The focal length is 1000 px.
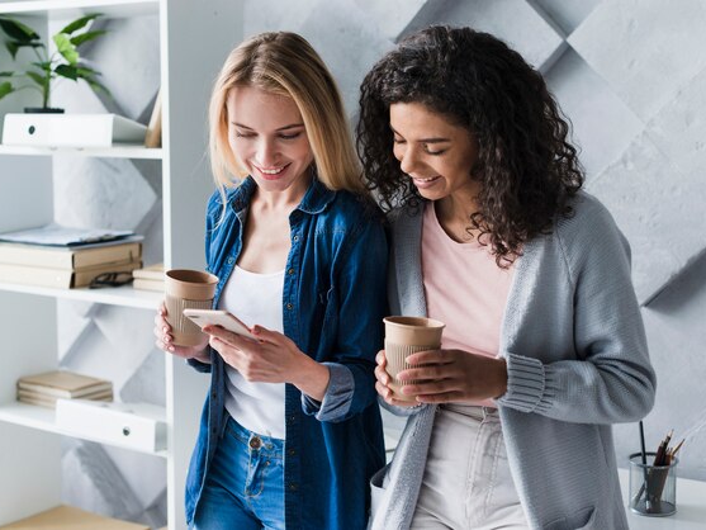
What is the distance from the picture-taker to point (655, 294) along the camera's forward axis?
2.08m

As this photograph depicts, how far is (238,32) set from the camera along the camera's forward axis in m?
2.35

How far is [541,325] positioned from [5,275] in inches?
59.3

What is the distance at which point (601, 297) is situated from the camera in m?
1.44

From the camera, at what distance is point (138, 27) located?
8.91 feet

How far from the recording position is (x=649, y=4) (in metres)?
1.99

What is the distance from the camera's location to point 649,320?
2.11 meters

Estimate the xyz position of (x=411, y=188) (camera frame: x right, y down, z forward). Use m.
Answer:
(0.10, -0.13, 1.65)

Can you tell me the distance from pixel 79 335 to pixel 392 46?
135cm

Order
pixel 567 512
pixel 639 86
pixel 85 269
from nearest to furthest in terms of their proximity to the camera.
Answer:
pixel 567 512, pixel 639 86, pixel 85 269

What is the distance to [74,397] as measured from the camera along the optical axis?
2.55 metres

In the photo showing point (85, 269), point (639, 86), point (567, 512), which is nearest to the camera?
point (567, 512)

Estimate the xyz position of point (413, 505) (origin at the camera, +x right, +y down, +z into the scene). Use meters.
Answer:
(0.09, 0.37, 1.54)

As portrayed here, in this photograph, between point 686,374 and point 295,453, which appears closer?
point 295,453

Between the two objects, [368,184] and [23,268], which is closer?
[368,184]

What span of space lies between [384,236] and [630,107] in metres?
0.70

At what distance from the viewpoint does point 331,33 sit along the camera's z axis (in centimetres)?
241

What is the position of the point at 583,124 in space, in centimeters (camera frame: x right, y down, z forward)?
(49, -30, 213)

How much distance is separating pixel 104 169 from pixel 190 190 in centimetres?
73

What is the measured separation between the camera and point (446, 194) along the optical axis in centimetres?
151

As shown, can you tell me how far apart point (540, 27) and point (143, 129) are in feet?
3.08

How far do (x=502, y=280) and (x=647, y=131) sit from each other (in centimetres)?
69
